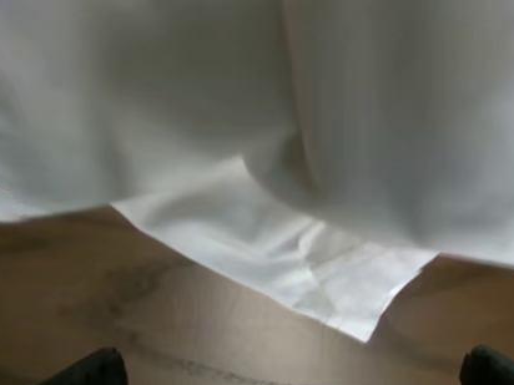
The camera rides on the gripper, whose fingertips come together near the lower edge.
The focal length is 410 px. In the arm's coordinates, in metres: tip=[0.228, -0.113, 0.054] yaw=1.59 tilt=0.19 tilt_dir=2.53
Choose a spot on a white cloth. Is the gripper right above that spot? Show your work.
White cloth: at (457, 126)
Spot straight below the gripper: (273, 261)
Offset right in the image: about 0.068 m
Offset up in the image: about 0.051 m
Image right, in the arm's axes = (cos(yaw), sin(yaw)) = (cos(1.59), sin(1.59)) = (-0.019, 1.000)
Image up, in the arm's axes = (-sin(yaw), cos(yaw)) = (-1.000, -0.019)
Move = offset right * image right + offset up * image up = 0.068 * (-0.019, 1.000) + 0.051 * (-1.000, -0.019) = (-0.052, 0.067) m
Target = tip + move = (0.228, -0.113) + (-0.052, 0.067) = (0.176, -0.046) m
Length of the move = sqrt((-0.052)^2 + 0.067^2) = 0.085 m
Lined up (within 0.02 m)? 0.085 >= 0.02, so no
